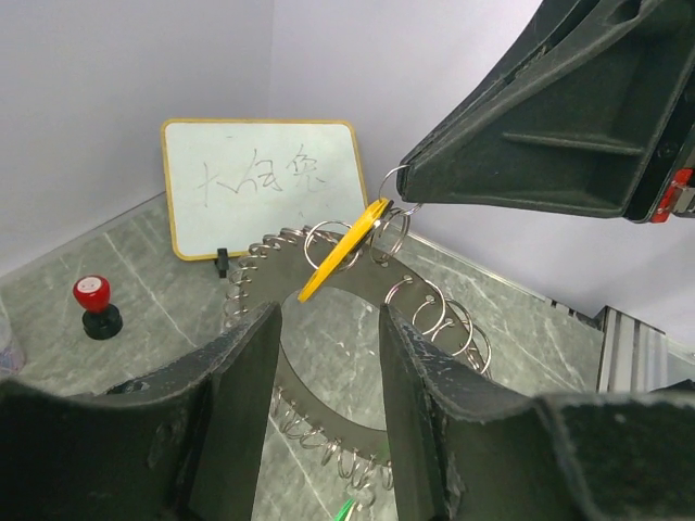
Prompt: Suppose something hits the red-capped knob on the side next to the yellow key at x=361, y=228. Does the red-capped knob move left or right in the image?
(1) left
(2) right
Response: (1) left

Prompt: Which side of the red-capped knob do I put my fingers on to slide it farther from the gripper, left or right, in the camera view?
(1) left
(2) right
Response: (2) right

